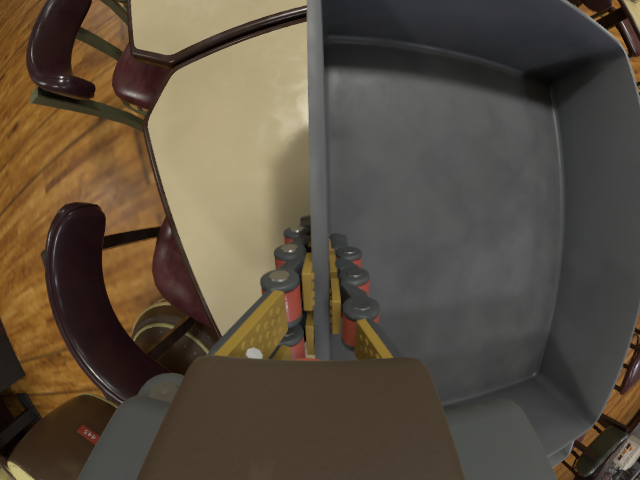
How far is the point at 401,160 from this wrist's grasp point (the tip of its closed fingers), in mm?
127

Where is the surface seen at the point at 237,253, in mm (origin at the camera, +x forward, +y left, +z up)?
(380, 117, -19)

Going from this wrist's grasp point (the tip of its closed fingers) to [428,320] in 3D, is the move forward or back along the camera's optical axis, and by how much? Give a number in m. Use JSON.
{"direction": "forward", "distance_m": 0.086}

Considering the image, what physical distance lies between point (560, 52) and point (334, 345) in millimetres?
394

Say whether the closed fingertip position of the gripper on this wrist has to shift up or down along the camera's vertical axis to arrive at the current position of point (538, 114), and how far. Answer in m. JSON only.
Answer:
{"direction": "up", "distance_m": 0.162}

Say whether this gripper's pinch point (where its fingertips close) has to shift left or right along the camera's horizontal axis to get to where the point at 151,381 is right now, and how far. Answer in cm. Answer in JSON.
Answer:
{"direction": "left", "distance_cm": 4.3}

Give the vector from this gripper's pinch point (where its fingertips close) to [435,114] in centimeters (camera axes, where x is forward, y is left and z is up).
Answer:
(6.3, -10.8, 13.1)

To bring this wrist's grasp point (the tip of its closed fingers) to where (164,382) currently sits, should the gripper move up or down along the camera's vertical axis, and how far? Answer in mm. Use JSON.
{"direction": "down", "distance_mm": 22}

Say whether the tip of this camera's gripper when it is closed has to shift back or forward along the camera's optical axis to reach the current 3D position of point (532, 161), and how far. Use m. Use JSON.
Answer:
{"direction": "forward", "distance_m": 0.073}

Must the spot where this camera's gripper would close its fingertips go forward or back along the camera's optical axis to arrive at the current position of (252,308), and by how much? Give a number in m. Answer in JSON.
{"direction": "back", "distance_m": 0.085}

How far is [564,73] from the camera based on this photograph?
197 millimetres

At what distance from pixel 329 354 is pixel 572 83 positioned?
39.0 cm

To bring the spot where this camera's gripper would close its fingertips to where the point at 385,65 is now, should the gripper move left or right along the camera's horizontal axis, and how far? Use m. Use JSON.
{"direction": "right", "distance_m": 0.060}

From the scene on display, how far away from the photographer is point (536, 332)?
26.9 centimetres

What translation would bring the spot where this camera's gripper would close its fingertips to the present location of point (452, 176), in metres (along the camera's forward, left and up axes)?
(0.070, -0.124, 0.071)

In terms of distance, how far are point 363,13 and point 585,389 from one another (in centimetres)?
46.6

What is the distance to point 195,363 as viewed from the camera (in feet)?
0.100

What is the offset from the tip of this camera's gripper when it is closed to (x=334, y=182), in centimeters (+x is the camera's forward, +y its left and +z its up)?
(6.6, -1.0, 6.0)

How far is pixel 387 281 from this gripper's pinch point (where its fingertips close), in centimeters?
10.2

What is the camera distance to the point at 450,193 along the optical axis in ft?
0.790
